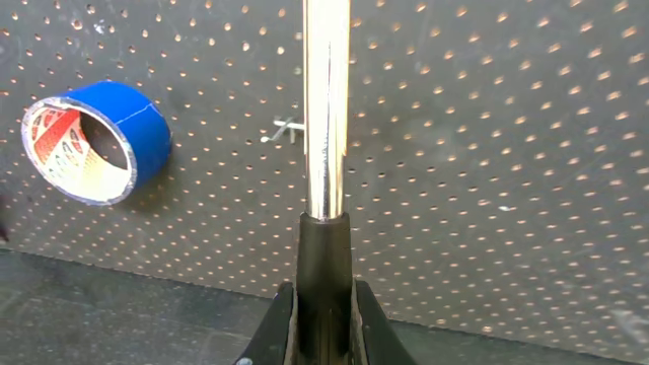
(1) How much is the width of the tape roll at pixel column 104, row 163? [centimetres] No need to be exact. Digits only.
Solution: 10
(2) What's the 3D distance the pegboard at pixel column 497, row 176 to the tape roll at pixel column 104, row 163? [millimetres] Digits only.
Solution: 347
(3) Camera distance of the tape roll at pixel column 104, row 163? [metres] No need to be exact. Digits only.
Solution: 0.31
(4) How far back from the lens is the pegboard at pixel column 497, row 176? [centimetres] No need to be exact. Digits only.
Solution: 26
